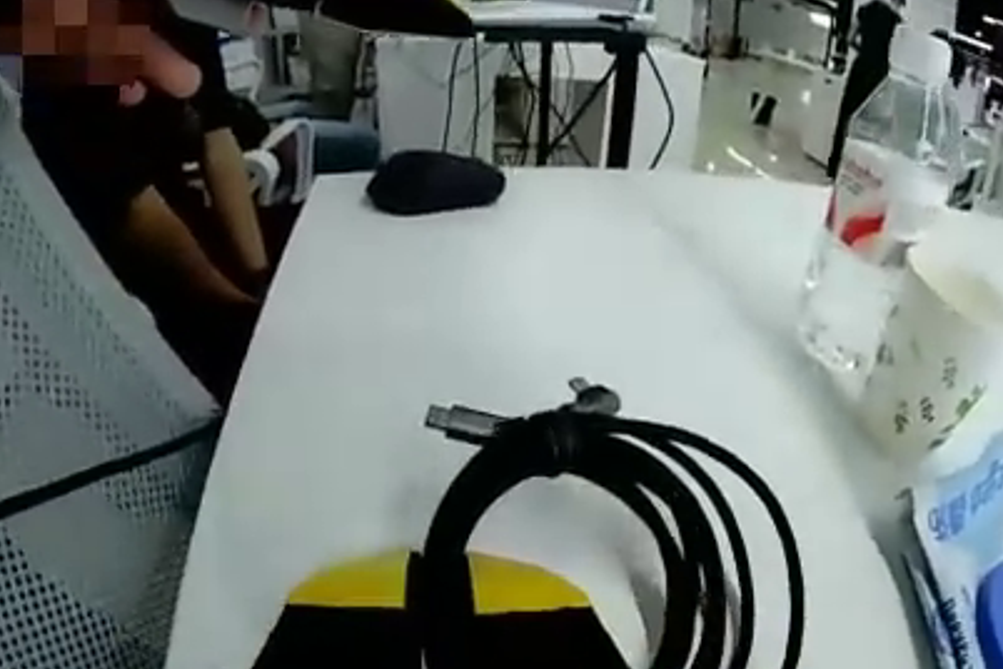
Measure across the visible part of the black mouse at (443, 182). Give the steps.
True size ~ 9.8 cm
Edges: (370, 182), (505, 182)
Apparent size = 505 - 370 = 135 px
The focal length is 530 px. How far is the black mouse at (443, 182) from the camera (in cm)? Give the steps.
Depth = focal length * true size / apparent size = 530 * 9.8 / 135 = 38.5 cm
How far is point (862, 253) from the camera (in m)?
0.186
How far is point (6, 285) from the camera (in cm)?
12.4
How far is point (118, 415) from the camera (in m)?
0.159
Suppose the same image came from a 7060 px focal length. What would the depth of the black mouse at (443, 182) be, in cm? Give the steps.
Depth = focal length * true size / apparent size = 7060 * 9.8 / 135 = 512.5 cm
